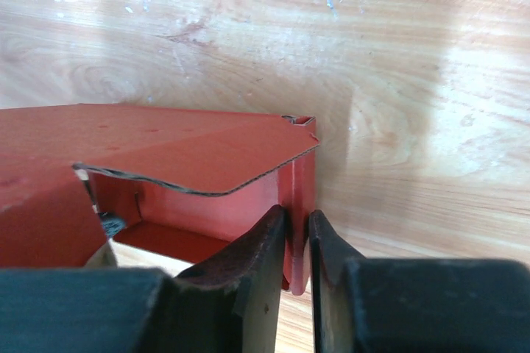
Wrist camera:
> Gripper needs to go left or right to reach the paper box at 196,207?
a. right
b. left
b
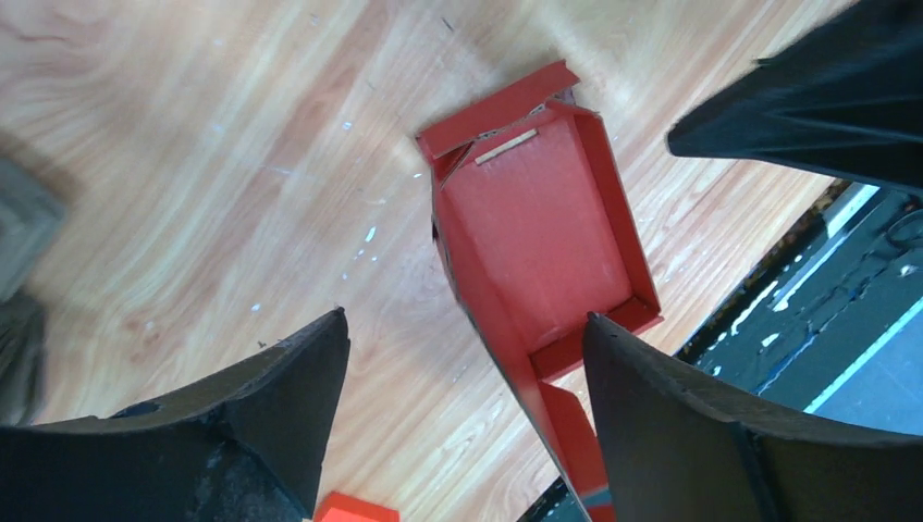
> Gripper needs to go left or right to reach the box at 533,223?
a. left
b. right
b
